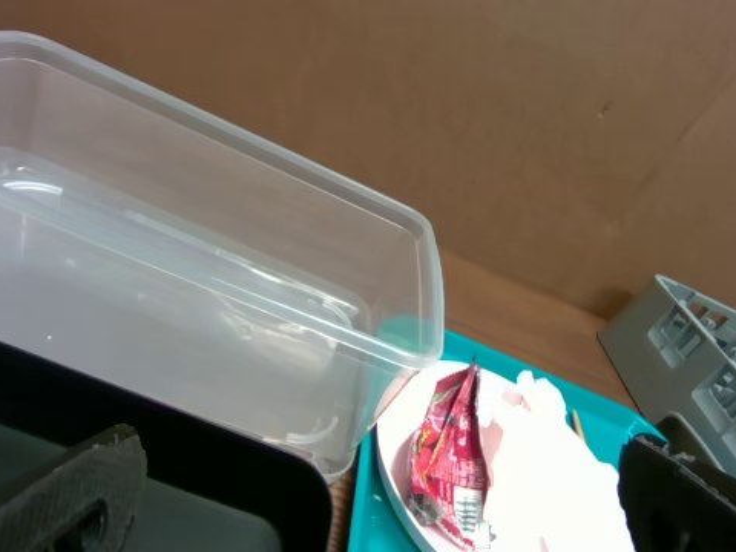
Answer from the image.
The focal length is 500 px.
How far away from the viewer does the spot at pixel column 457, row 480 sit? Reply in plain English. It's 28.9 centimeters away.
How far away from the viewer does the spot at pixel column 414, row 417 sit? Reply in plain English. It's 32.0 centimeters away.
How far away from the viewer does the spot at pixel column 22, row 249 sit? Reply in plain English. It's 32.2 centimeters away.
How far away from the viewer does the spot at pixel column 183, row 356 sit? Reply in plain English. It's 28.2 centimeters away.
How far away from the viewer does the spot at pixel column 19, row 132 sit? Reply in plain English. It's 37.7 centimeters away.
How far away from the viewer does the spot at pixel column 315, row 376 sit? Reply in plain English. It's 25.5 centimeters away.
So how far away from us is the spot at pixel column 641, row 456 in this picture? Reply in plain English. Approximately 8.7 centimeters.
Q: distance between the spot at pixel column 641, row 456 and the spot at pixel column 22, row 249? Reply in plain English. Somewhere around 36.0 centimeters.
